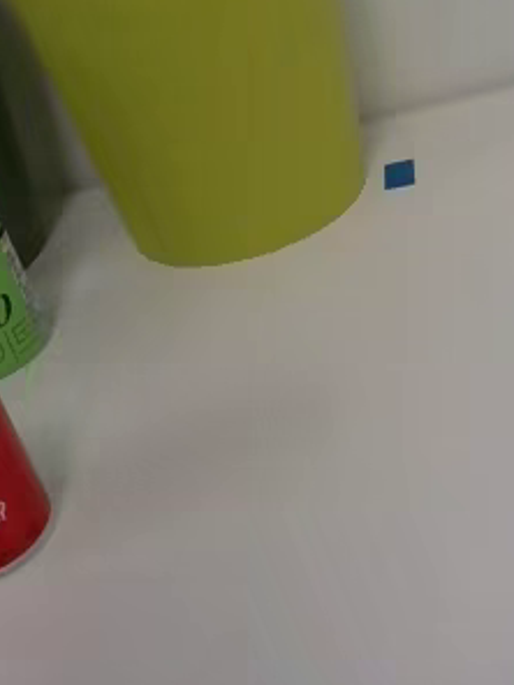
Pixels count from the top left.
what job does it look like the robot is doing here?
not clear, maybe sorting items into bins

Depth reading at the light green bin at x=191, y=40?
45.0 centimeters

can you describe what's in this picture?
a big yellow-green container stands on a white surface near a pale wall, with a small blue square to its right. along the left edge there's part of a dark object, a bright green can-like item with writing on it, and a red one below that. the rest of the surface is empty.

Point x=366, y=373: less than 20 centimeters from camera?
No

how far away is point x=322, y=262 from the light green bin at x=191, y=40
14.1 centimeters

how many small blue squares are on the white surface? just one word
one

